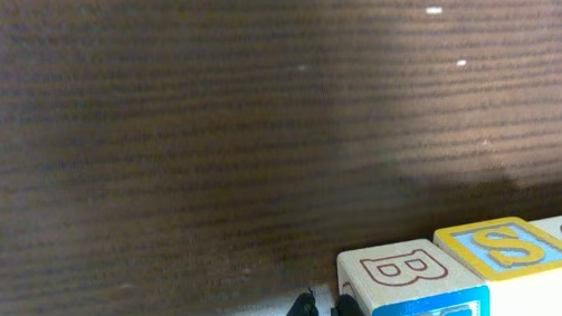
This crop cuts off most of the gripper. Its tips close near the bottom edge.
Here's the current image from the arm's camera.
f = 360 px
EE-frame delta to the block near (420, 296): Right 0.9 inches / up 0.5 inches / back 0.3 inches.
